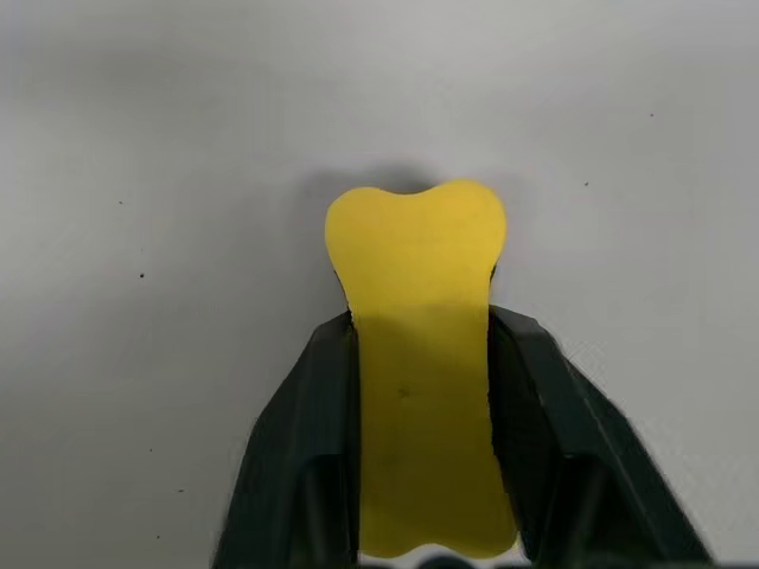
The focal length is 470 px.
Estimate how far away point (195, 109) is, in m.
0.107
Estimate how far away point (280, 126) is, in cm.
11.0
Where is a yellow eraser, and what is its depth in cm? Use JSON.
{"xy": [415, 257], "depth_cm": 8.7}
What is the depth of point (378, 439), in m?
0.083
